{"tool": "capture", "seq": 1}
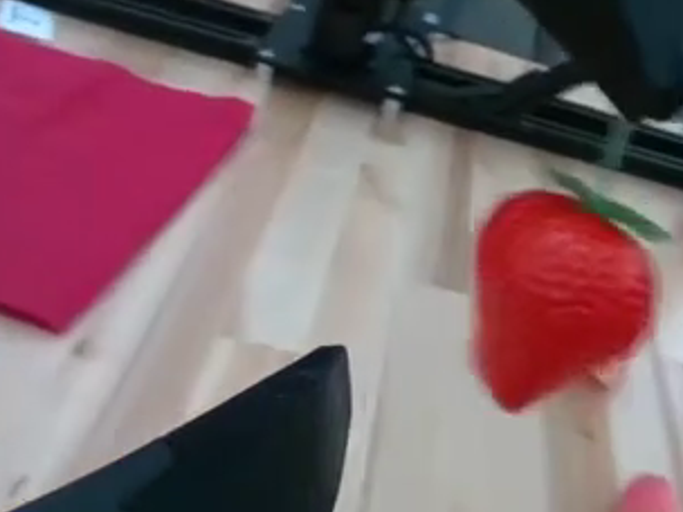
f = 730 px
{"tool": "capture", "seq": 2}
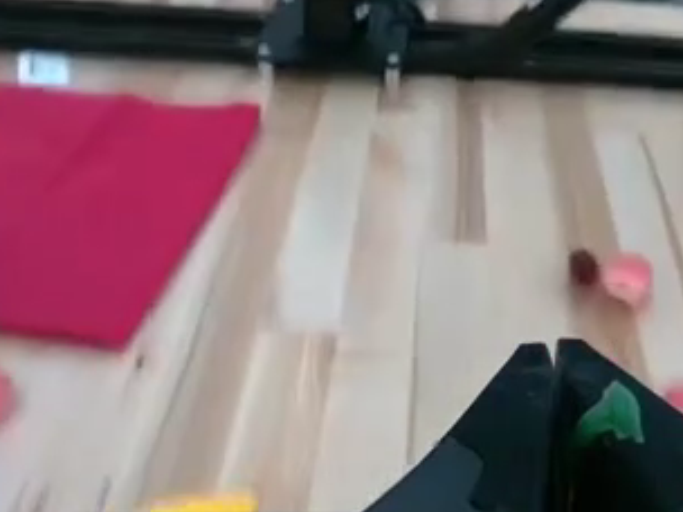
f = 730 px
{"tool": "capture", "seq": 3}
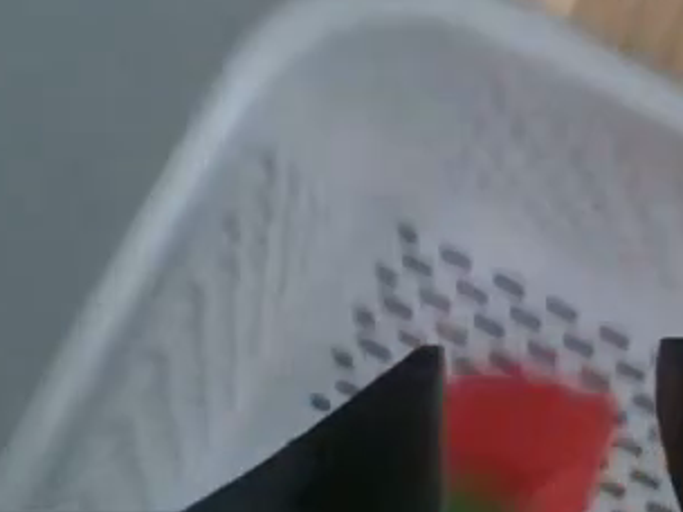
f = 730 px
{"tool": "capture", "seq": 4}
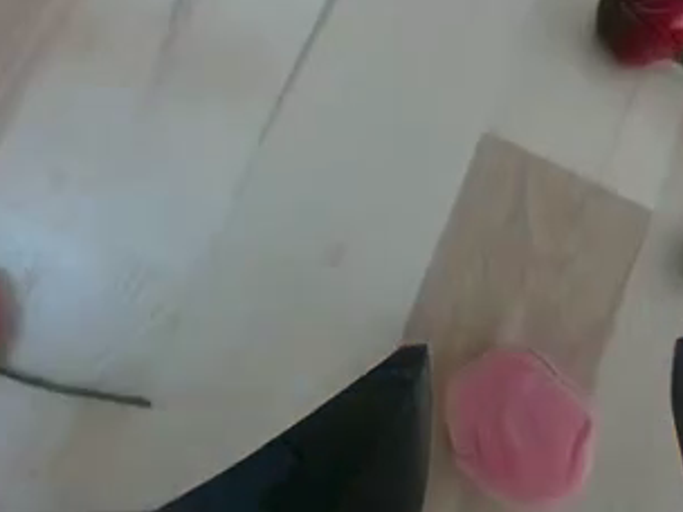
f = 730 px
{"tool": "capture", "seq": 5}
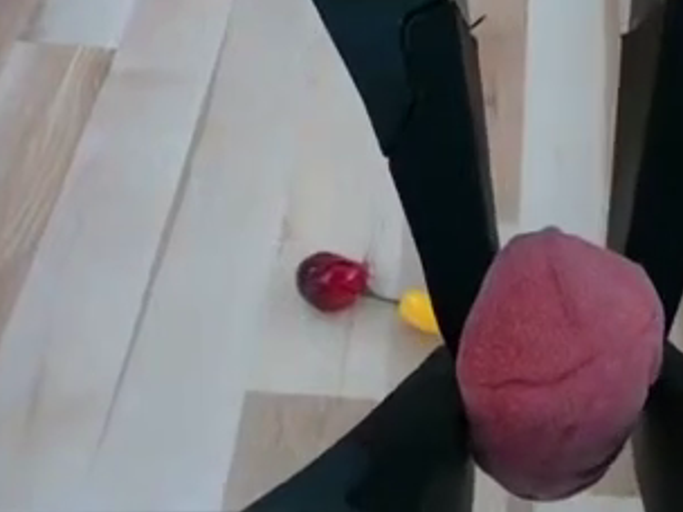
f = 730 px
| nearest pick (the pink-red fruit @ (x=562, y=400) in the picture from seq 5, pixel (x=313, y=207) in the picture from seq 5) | The pink-red fruit @ (x=562, y=400) in the picture from seq 5 |
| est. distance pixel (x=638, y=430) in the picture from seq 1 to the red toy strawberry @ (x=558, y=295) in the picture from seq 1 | 33.7 cm |
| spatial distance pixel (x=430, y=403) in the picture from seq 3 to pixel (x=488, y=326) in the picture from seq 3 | 9.0 cm |
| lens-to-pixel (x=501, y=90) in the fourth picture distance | 16.6 cm |
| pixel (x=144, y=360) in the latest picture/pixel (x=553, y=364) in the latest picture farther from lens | Pixel (x=144, y=360) in the latest picture |
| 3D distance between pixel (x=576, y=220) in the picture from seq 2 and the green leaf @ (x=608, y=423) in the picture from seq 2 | 44.0 cm |
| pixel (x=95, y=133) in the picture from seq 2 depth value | 57.4 cm |
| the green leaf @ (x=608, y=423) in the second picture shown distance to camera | 7.4 cm |
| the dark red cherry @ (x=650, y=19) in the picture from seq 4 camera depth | 15.5 cm |
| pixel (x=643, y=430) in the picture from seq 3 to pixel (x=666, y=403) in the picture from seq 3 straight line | 8.5 cm |
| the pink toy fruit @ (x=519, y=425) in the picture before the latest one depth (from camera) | 14.5 cm |
